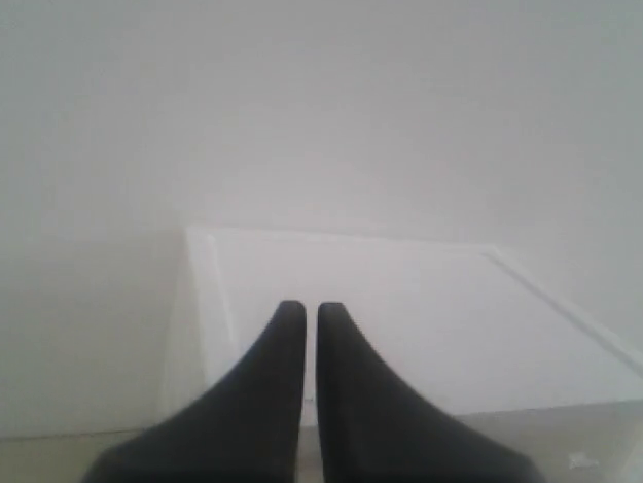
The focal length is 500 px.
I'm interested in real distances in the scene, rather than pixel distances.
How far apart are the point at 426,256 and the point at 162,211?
0.264 m

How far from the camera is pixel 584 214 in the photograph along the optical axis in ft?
2.004

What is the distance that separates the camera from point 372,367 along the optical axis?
0.091 metres

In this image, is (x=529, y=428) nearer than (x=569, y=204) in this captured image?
Yes

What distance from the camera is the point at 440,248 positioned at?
55.0cm

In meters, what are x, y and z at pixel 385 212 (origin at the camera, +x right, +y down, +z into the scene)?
(0.068, -0.031, 0.535)

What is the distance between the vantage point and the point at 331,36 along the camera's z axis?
43.7 cm

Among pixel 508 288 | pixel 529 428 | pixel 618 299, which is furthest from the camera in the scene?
pixel 618 299

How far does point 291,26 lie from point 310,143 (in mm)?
105

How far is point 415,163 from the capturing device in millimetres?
518

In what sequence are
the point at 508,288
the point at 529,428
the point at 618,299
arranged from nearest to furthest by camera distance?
the point at 529,428 → the point at 508,288 → the point at 618,299

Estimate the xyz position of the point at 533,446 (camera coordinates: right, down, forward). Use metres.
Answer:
(0.146, 0.141, 0.360)

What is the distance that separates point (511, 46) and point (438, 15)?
0.085 m

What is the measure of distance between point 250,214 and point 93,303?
0.563 feet

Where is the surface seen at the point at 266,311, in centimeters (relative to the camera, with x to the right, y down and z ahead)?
(-3.9, 5.1, 36.9)

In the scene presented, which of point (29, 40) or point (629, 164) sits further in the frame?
point (629, 164)

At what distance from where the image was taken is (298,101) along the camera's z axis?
45.6cm

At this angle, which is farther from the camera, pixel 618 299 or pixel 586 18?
pixel 618 299

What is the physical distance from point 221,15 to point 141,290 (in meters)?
0.266

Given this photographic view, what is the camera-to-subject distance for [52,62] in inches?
15.45

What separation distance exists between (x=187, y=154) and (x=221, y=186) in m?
0.043

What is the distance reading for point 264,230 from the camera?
50.5 cm

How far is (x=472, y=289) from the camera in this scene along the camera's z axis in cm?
46.9
